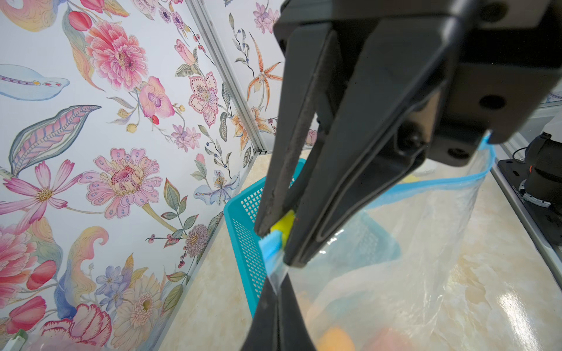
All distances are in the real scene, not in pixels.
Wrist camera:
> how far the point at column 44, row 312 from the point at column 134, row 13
approx. 58.4 centimeters
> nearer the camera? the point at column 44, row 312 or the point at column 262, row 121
the point at column 44, row 312
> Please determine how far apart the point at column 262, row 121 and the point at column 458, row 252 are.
approx. 71.8 centimeters
